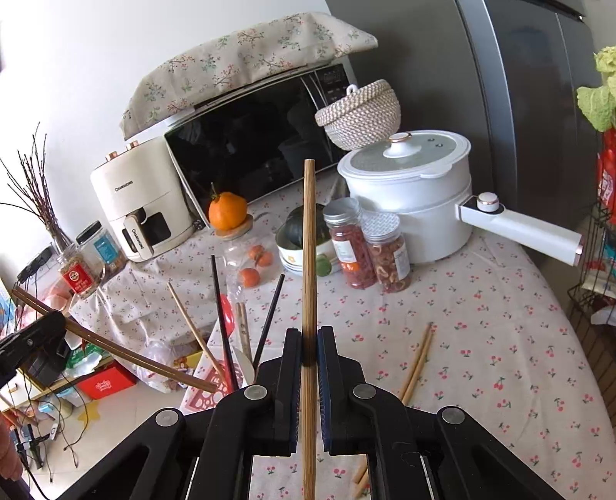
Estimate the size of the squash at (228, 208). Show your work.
Physical size ≈ 7.7 cm
Edge pixels: (209, 205), (247, 211)
Size in pixels = √((247 - 209)² + (211 - 205)²) = 38 px
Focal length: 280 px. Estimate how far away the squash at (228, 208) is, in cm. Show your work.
Depth = focal length × physical size / size in pixels = 280 × 7.7 / 38 = 56.7 cm
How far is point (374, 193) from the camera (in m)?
0.415
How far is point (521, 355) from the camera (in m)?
0.272
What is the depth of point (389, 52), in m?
0.619
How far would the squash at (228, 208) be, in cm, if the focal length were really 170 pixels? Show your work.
Depth = focal length × physical size / size in pixels = 170 × 7.7 / 38 = 34.4 cm
